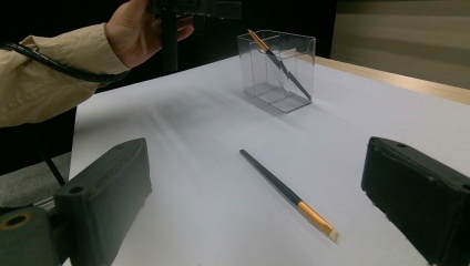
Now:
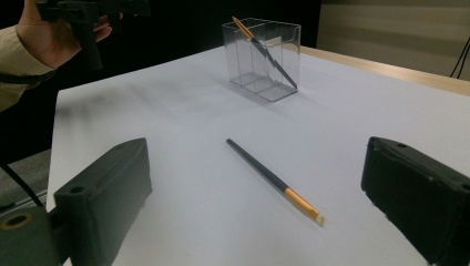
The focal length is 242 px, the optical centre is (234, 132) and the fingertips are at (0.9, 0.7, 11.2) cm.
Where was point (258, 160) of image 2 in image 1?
[271, 171]
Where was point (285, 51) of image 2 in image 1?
[299, 63]
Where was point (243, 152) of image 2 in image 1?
[256, 163]
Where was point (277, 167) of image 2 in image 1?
[290, 180]
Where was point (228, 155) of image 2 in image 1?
[241, 166]
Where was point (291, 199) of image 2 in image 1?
[305, 214]
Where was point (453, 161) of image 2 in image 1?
out of view
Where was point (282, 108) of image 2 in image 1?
[295, 119]
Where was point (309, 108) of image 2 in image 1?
[322, 119]
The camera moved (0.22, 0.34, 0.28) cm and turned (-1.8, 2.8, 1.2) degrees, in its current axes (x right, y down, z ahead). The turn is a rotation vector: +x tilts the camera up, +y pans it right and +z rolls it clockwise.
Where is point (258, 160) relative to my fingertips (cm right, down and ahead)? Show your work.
In image 1: (271, 171)
Lens distortion: small
Without the rotation = (271, 171) rotated by (1.8, -2.8, -1.2) degrees = (260, 162)
Shift in x = 260 - 258 = 2 px, too small to triangulate
Depth by eye: about 26.6 cm
Right of the camera = (x - centre x) * depth / focal length = (258 - 234) * 26.6 / 242 = 2.6 cm
Down from the camera = (y - centre y) * depth / focal length = (160 - 132) * 26.6 / 242 = 3.1 cm
From the fingertips = (right, down, depth) - fingertips = (2.6, 3.1, 26.6) - (0.9, 0.7, 11.2) = (1.7, 2.4, 15.4) cm
Between the fingers? no
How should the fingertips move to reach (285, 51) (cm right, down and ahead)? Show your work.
In image 1: (299, 63)
Lens distortion: small
Without the rotation = (299, 63) rotated by (1.8, -2.8, -1.2) degrees = (286, 54)
Shift in y = 54 - 51 = 3 px, too small to triangulate
Depth by eye: about 33.7 cm
Right of the camera = (x - centre x) * depth / focal length = (285 - 234) * 33.7 / 242 = 7.1 cm
Down from the camera = (y - centre y) * depth / focal length = (51 - 132) * 33.7 / 242 = -11.3 cm
From the fingertips = (right, down, depth) - fingertips = (7.1, -11.3, 33.7) - (0.9, 0.7, 11.2) = (6.2, -12.0, 22.5) cm
Between the fingers? no
